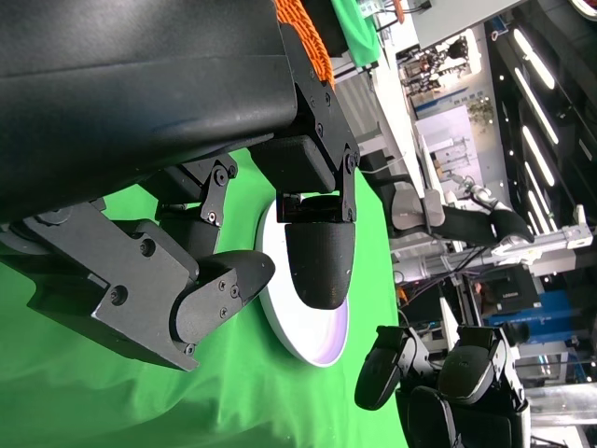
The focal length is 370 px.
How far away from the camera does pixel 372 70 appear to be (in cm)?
114.1

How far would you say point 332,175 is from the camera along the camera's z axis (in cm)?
12.9

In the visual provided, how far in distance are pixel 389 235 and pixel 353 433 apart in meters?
1.712

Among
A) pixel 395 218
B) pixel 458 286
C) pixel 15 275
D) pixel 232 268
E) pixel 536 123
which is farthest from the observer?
pixel 536 123

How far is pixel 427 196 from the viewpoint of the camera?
1997 millimetres

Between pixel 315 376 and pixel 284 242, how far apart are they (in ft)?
0.531

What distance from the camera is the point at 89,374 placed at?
0.202m

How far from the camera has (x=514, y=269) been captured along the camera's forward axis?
309.4cm

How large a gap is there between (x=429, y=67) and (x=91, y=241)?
18.992ft

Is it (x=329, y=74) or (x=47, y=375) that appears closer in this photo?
(x=47, y=375)

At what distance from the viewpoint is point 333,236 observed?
0.438 feet

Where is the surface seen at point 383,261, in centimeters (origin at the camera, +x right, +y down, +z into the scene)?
(17.5, 8.2, 81.7)

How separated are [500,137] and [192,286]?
629.4cm

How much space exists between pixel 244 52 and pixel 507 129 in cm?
629.8

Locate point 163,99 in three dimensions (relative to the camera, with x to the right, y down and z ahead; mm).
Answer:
(-24, -21, 62)

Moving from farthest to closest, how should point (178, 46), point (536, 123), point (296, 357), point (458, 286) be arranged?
point (536, 123), point (458, 286), point (296, 357), point (178, 46)

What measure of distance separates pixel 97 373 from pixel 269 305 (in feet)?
0.529

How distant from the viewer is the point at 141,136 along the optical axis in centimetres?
6.1

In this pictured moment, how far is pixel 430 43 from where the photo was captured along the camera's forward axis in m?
1.272

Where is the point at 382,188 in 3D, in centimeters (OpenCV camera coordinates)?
(43.8, -20.7, 207.0)

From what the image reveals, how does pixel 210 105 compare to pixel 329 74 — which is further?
pixel 329 74

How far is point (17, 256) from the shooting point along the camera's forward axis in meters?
0.072

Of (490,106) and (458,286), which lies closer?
(458,286)
